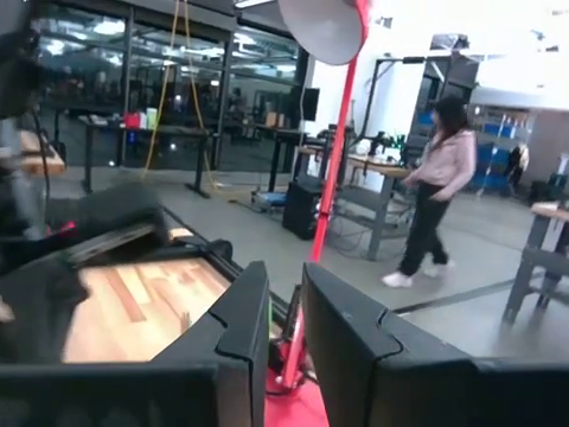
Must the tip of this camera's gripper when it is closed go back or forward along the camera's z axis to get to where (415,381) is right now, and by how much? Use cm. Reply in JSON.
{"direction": "back", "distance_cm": 5.7}

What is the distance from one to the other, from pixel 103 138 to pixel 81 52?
93.6cm

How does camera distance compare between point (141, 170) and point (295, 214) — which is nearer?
point (295, 214)

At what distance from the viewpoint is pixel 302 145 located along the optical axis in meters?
4.134

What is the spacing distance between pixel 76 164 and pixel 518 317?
443.6 centimetres

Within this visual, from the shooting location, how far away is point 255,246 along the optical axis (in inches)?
131.59

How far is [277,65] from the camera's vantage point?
5.133m

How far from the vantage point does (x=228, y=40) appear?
4.780 meters

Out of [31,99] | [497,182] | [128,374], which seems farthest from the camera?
[497,182]

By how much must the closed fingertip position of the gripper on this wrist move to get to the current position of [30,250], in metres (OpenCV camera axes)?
(-0.132, 0.001, 0.078)

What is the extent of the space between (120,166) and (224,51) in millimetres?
1928

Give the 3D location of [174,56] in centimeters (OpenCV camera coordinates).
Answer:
(-131.7, -188.3, 452.6)

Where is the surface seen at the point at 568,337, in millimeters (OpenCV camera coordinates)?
(1902, 832, 2730)

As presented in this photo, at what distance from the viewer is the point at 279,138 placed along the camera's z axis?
4.385 meters

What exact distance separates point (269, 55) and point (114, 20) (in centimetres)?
193.1

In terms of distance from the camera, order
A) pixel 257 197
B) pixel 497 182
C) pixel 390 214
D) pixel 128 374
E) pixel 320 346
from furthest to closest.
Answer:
pixel 497 182, pixel 257 197, pixel 390 214, pixel 320 346, pixel 128 374

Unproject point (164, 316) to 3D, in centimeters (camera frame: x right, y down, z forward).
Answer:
(-18.5, 15.6, 58.1)

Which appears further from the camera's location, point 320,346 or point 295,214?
point 295,214

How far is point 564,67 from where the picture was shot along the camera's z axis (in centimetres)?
477.2

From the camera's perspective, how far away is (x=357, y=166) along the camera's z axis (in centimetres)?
359.4

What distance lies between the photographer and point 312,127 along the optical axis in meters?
4.376

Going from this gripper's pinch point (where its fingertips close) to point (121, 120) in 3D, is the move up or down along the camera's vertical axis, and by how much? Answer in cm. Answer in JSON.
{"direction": "up", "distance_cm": 98.0}

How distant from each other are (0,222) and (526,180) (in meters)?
6.026

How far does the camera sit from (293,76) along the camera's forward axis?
5.248 meters

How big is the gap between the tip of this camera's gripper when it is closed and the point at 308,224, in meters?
3.590

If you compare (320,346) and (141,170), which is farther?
(141,170)

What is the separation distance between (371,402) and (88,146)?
4.763 metres
